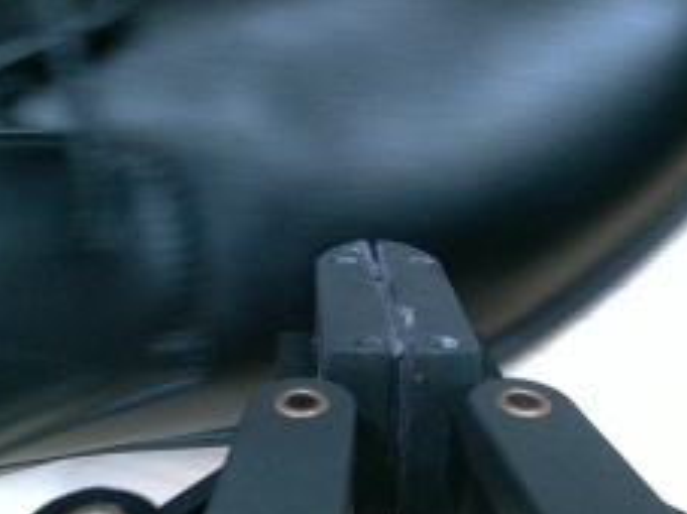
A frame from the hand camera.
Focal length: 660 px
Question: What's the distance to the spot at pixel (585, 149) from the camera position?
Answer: 107 millimeters

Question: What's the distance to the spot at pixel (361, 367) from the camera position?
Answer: 77 millimeters

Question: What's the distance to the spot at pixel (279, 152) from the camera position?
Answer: 99 millimeters

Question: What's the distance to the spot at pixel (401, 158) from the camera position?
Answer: 103 millimeters

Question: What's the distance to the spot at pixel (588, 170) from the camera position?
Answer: 110 millimeters

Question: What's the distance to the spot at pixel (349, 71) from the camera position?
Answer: 102 millimeters

